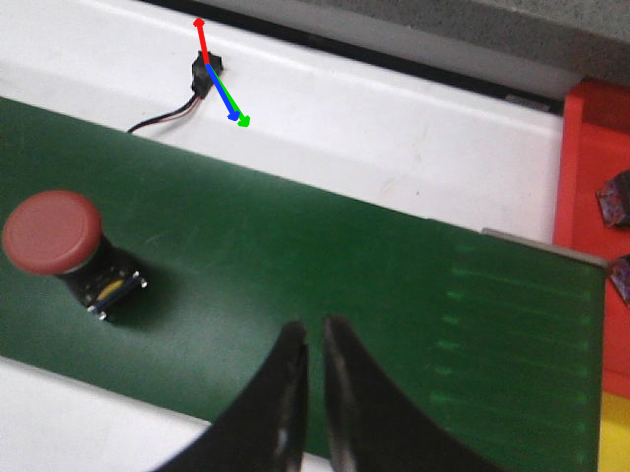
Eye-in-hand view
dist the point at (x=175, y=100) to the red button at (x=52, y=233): 22.8 centimetres
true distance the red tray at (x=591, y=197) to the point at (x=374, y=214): 20.1 centimetres
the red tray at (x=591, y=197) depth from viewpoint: 38.1 centimetres
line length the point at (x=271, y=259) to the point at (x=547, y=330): 15.9 centimetres
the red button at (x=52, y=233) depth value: 20.7 centimetres
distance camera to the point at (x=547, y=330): 26.9 centimetres
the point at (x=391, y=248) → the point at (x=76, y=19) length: 37.0 centimetres
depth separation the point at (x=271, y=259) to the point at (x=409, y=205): 9.7 centimetres
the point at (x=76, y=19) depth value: 44.5 centimetres
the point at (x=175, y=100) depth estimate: 40.8 centimetres
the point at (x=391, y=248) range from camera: 28.5 centimetres
